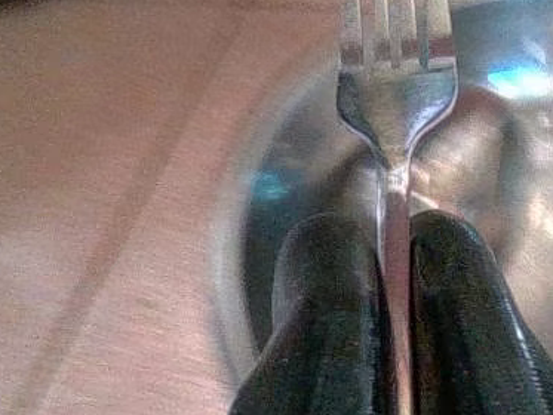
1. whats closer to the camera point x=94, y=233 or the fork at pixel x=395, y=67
the fork at pixel x=395, y=67
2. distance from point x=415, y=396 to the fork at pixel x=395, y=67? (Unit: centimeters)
7.3 centimeters
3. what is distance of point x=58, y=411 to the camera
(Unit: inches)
5.9 inches
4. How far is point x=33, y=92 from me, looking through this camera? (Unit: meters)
0.227 meters
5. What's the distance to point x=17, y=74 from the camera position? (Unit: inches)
9.3 inches
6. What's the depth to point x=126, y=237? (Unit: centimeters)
17.8 centimeters
